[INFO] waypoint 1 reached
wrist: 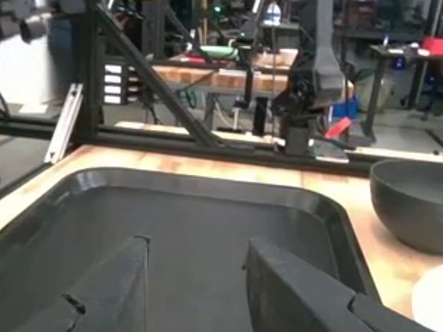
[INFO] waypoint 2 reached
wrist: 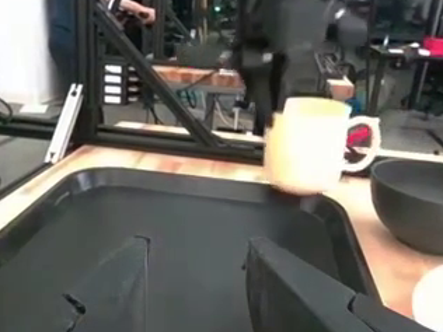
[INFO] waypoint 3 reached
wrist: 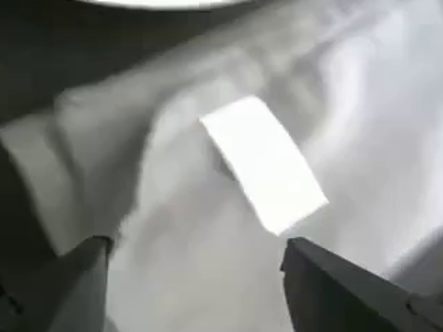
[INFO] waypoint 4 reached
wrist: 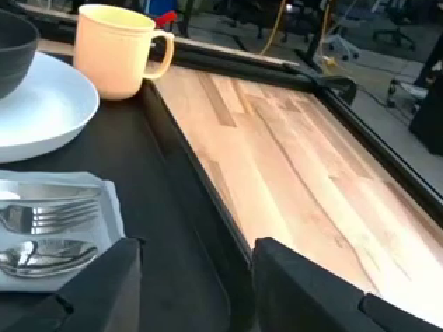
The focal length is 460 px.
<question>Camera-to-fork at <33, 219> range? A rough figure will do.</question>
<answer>Around 0.30 m.</answer>
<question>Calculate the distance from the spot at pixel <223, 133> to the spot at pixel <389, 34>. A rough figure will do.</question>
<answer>Around 4.53 m.</answer>
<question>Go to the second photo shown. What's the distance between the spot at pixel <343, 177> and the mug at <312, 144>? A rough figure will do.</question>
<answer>Around 0.24 m.</answer>
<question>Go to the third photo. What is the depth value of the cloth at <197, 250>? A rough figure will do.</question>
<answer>Around 0.16 m.</answer>
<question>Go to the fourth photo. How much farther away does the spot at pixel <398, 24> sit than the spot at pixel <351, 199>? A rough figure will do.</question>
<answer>Around 4.08 m.</answer>
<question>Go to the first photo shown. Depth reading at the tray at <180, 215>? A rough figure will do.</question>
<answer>Around 0.56 m.</answer>
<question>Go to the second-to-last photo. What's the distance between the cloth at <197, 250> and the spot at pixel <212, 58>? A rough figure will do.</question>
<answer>Around 0.07 m.</answer>
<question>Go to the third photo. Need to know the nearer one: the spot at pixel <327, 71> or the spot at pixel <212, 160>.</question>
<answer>The spot at pixel <212, 160>.</answer>
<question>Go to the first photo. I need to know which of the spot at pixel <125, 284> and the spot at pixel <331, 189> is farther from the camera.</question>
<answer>The spot at pixel <331, 189>.</answer>
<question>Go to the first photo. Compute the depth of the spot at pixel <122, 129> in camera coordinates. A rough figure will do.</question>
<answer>Around 0.84 m.</answer>
